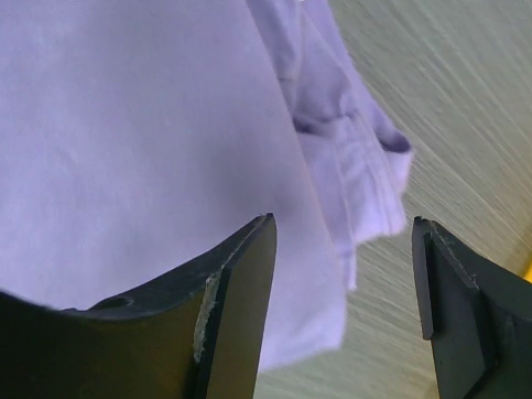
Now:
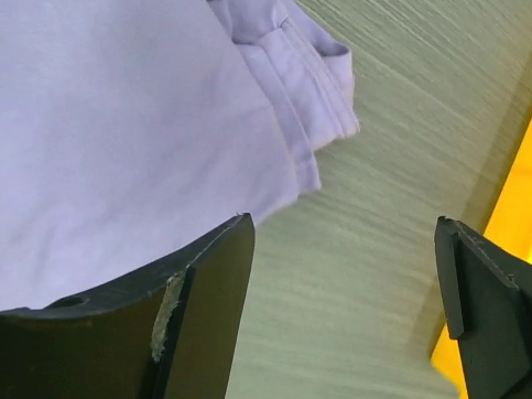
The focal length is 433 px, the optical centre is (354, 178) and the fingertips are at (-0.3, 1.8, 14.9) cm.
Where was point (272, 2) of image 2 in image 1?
[344, 86]
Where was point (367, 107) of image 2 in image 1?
[411, 198]
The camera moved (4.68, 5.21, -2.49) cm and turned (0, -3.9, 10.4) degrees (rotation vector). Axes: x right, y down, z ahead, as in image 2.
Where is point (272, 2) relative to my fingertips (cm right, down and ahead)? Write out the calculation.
Same point in image 1: (344, 86)
Lens distortion: small
Without the rotation = (344, 86) rotated by (0, 3.9, -10.4) degrees = (357, 87)
Parallax in x = 357 - 272 = 85 px
Pixels from centre = 357 - 354 = 3 px
Depth = (focal length * move right - pixels from centre * move ahead) / parallax = (433 * 4.68 - 3 * (-2.49)) / 85 = (2026.44 - (-7.47)) / 85 = 2033.91 / 85 = 23.9 cm
Right of the camera = (x - centre x) * depth / focal length = (272 - 354) * 23.9 / 433 = -4.5 cm
Down from the camera = (y - centre y) * depth / focal length = (2 - 178) * 23.9 / 433 = -9.7 cm
From the fingertips = (right, down, depth) - fingertips = (-4.5, -9.7, 23.9) - (-0.3, 1.8, 14.9) = (-4.2, -11.5, 9.0) cm
Between the fingers? no
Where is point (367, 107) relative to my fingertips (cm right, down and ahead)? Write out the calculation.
Same point in image 1: (411, 198)
Lens distortion: small
Without the rotation = (411, 198) rotated by (0, 3.9, -10.4) degrees = (444, 185)
Parallax in y = 185 - 107 = 78 px
Pixels from centre = 185 - 178 = 7 px
Depth = (focal length * move down - pixels from centre * move ahead) / parallax = (433 * 5.21 - 7 * (-2.49)) / 78 = (2255.93 - (-17.43)) / 78 = 2273.36 / 78 = 29.1 cm
Right of the camera = (x - centre x) * depth / focal length = (367 - 354) * 29.1 / 433 = 0.9 cm
Down from the camera = (y - centre y) * depth / focal length = (107 - 178) * 29.1 / 433 = -4.8 cm
From the fingertips = (right, down, depth) - fingertips = (0.9, -4.8, 29.1) - (-0.3, 1.8, 14.9) = (1.2, -6.6, 14.2) cm
Between the fingers? no
